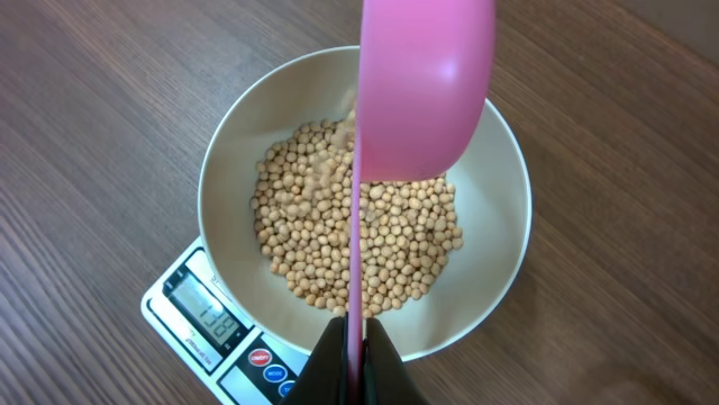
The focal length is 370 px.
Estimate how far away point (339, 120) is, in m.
0.249
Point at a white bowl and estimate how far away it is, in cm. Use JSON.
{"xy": [293, 97], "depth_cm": 22.3}
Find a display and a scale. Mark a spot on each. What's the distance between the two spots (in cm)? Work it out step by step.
Display: at (214, 318), depth ≈ 24.4 cm
Scale: at (245, 366), depth ≈ 23.7 cm
Offset across the image ≈ 3.7 cm
Depth offset = 24.4 - 23.7 = 0.7 cm
Total distance = √(offset across the image² + depth offset²) = √(3.7² + 0.7²) = 3.8 cm
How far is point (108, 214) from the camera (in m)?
0.281
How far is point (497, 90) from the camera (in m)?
0.320
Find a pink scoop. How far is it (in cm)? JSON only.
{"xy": [428, 37], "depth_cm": 9.4}
